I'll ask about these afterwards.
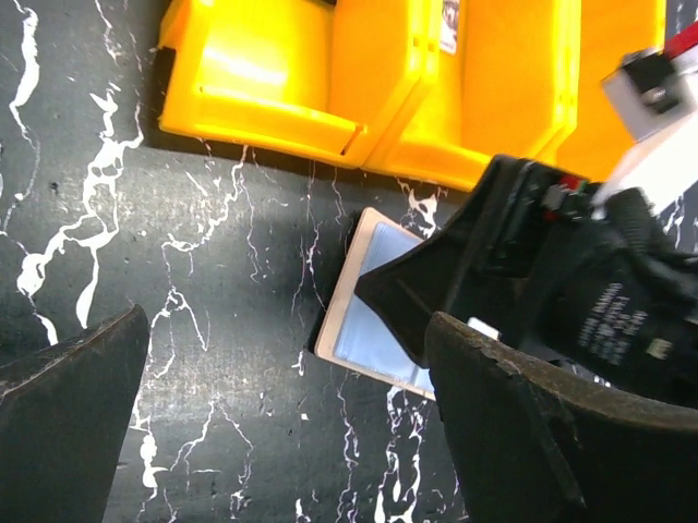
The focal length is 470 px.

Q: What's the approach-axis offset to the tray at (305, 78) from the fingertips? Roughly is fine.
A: 20 cm
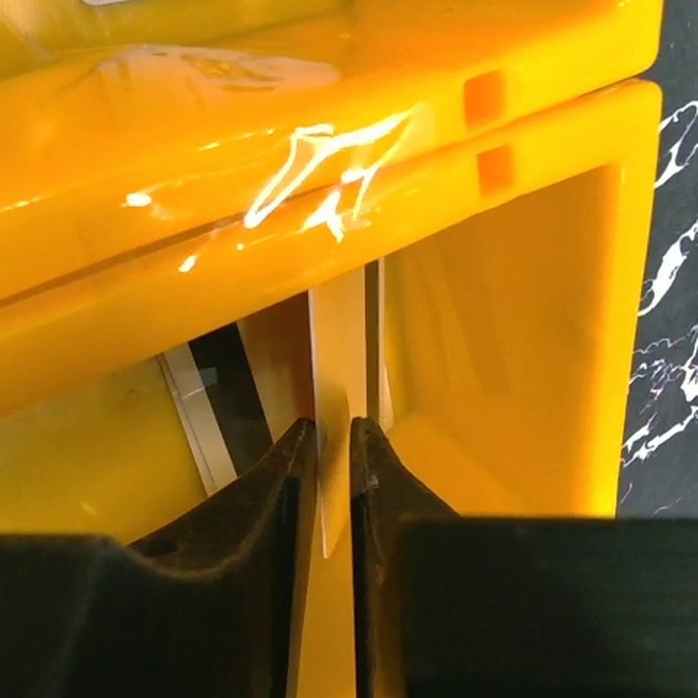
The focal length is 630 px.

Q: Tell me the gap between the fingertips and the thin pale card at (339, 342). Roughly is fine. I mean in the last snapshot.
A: 2 cm
